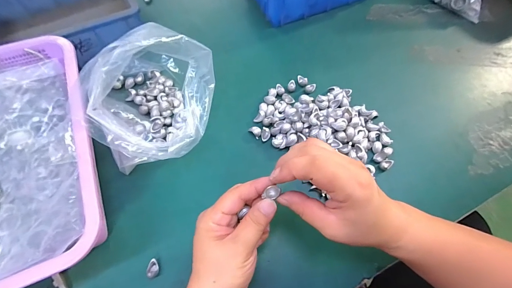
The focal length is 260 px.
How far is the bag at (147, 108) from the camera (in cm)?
33.7
